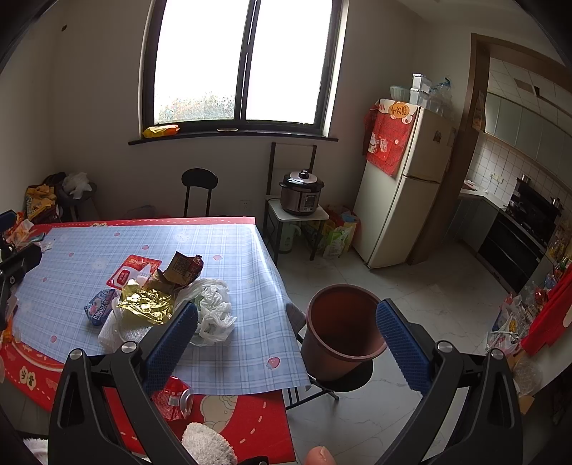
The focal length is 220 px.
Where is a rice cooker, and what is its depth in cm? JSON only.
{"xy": [302, 186], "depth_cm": 137.9}
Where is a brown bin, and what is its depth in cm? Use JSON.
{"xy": [342, 336], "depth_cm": 70.9}
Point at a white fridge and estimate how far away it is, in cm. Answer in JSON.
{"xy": [392, 207], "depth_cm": 145.8}
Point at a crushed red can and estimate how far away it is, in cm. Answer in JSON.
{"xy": [173, 401], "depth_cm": 28.0}
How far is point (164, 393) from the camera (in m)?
0.287
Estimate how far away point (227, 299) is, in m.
0.526
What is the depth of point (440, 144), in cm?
118.1
